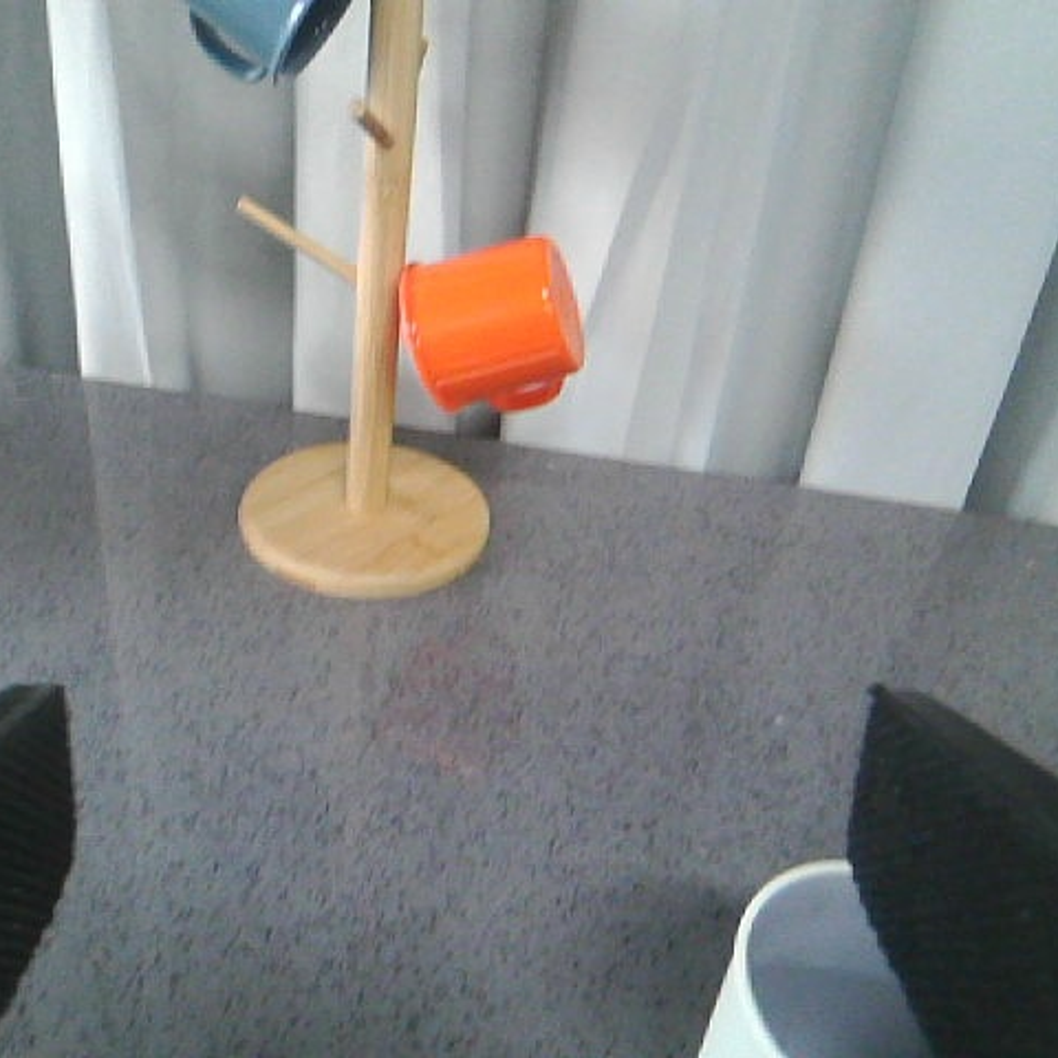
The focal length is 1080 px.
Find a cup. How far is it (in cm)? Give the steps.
Pixel: (488, 318)
Edge pixels: (410, 350), (578, 310)
Span in the image = sqrt((578 - 410)**2 + (350 - 310)**2) = 173 px
Physical span ~ 8.3 cm
Depth = focal length * physical span / span in the image = 1080 * 8.3 / 173 = 51.8 cm
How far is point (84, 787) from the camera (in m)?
0.418
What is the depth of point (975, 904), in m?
0.093
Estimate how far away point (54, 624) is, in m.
0.494
